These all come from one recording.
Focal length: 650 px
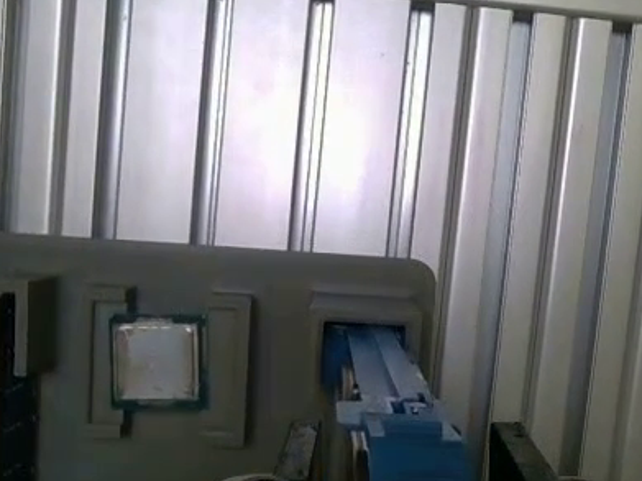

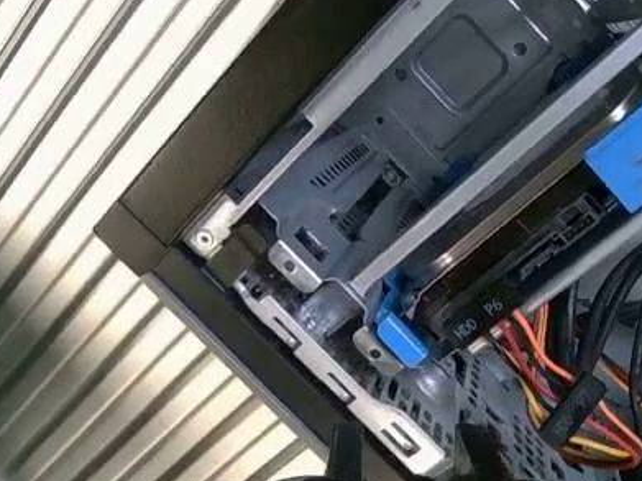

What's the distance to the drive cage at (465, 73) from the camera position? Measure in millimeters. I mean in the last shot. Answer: It's 312 mm away.
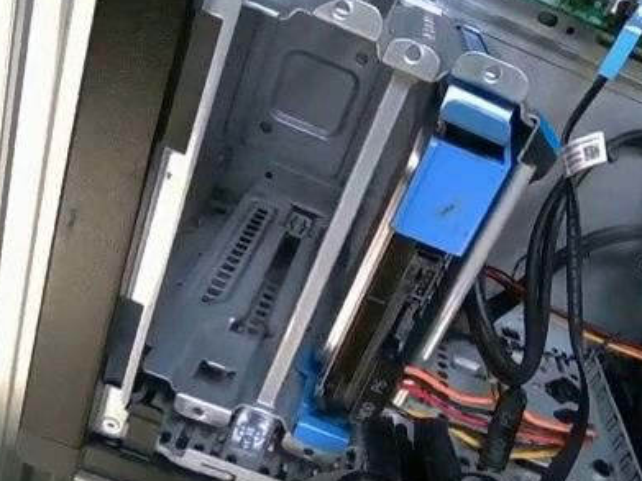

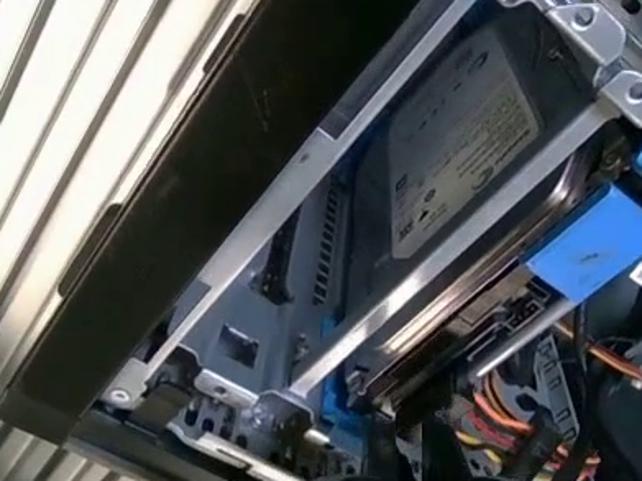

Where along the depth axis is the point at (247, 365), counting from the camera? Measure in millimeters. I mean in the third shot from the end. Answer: The point at (247, 365) sits about 188 mm away.
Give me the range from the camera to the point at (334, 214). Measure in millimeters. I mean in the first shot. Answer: 258 mm.
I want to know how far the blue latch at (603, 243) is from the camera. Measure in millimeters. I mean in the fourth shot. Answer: I'd estimate 139 mm.
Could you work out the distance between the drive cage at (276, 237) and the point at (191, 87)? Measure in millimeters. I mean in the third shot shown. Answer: About 158 mm.
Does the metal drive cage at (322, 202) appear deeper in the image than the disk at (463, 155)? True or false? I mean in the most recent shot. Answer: True
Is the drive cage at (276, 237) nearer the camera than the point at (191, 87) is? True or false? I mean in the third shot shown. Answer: False
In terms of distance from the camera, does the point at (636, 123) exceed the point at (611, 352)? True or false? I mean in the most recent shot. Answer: False
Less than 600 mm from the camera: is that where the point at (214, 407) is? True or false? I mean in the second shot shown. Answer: True
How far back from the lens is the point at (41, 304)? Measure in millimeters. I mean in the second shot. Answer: The depth is 422 mm.
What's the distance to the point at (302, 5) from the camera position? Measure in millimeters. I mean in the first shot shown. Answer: Around 254 mm.
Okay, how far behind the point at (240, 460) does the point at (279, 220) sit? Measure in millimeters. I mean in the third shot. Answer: About 117 mm.
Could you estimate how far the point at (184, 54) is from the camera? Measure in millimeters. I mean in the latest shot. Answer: 294 mm or so.
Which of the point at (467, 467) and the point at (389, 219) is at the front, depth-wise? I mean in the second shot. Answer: The point at (467, 467) sits closer.
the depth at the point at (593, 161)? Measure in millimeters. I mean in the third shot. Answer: Somewhere near 261 mm.
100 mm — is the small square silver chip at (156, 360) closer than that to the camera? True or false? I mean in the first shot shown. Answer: False
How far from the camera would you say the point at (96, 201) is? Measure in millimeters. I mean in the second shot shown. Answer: Looks like 389 mm.
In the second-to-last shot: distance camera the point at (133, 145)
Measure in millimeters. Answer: Roughly 148 mm.
